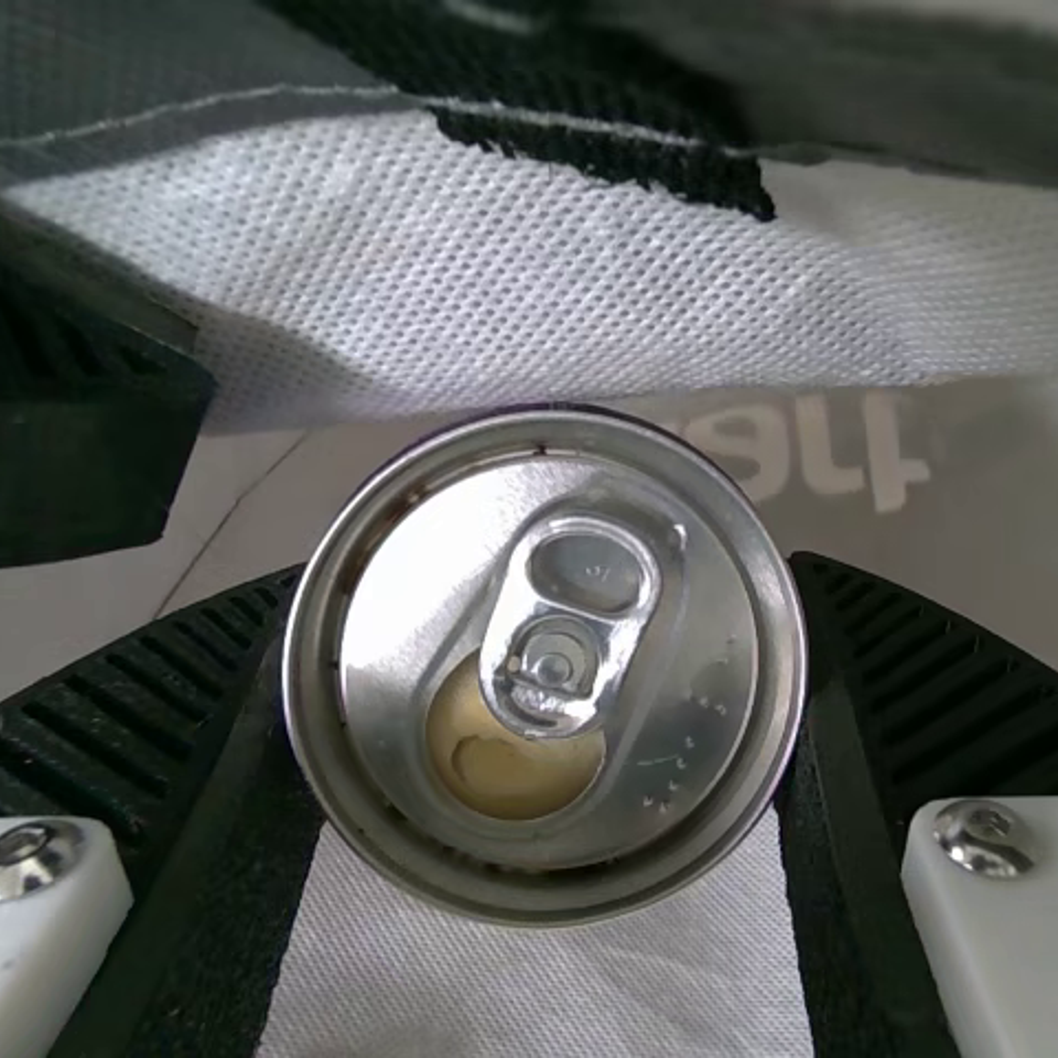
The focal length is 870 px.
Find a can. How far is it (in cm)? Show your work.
Pixel: (543, 660)
Opposite edges: (322, 802), (766, 535)
Apparent span = sqrt((766 - 322)**2 + (802 - 535)**2) = 518 px
Actual span ~ 5.4 cm
Distance = focal length * actual span / apparent span = 870 * 5.4 / 518 = 9.1 cm
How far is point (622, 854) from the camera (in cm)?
9.1
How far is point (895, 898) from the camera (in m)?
0.066
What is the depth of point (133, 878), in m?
0.068
